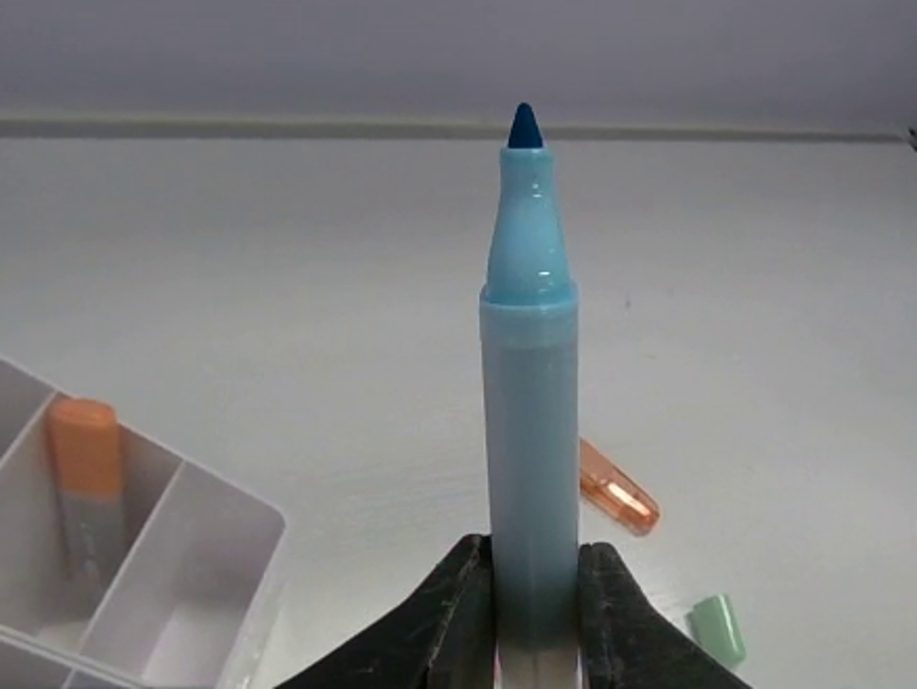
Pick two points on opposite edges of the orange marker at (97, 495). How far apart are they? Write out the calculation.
Physical size ≈ 2.5 cm
Endpoints: (60, 502), (122, 492)
Size in the image = √((122 − 60)² + (502 − 492)²) = 63 px
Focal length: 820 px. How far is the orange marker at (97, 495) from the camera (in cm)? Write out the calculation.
Distance = focal length × physical size / size in the image = 820 × 2.5 / 63 = 32.5 cm
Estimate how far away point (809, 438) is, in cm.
59.3
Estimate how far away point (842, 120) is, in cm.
89.7
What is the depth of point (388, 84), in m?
0.67
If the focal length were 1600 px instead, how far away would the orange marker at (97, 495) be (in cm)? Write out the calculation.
Distance = focal length × physical size / size in the image = 1600 × 2.5 / 63 = 63.5 cm
